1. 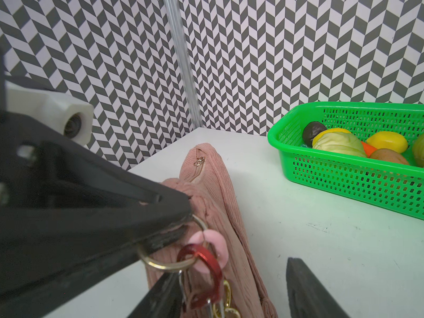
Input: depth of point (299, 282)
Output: Around 2.8 inches.
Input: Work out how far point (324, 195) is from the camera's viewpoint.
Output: The camera is 12.7 inches from point (324, 195).
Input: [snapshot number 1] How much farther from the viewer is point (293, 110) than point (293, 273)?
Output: My estimate is 14.5 inches.
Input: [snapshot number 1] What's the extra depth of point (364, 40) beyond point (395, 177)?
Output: That's about 5.2 inches.
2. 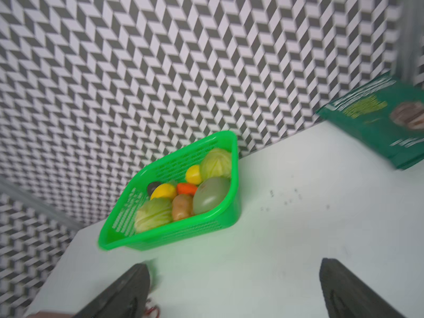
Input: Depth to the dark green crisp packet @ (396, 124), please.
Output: Somewhere near 12.4 inches.
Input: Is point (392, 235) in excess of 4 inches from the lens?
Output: Yes.
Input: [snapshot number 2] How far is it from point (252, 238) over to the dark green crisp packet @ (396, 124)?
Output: ~13.0 inches
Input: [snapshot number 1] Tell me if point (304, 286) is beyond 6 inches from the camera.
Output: No.
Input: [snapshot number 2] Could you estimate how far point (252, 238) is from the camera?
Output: The depth is 13.0 inches.
